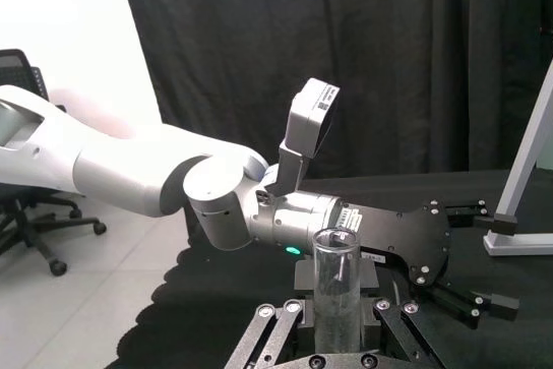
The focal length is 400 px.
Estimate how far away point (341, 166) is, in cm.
128.1
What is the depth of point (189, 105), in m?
1.359
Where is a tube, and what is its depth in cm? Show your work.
Position in the image: (338, 295)
Edges: (315, 290), (359, 290)
Span in the image = 359 - 315 = 44 px
True span: about 1.6 cm
Depth = focal length * true span / span in the image = 400 * 1.6 / 44 = 14.5 cm
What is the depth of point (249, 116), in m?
1.321
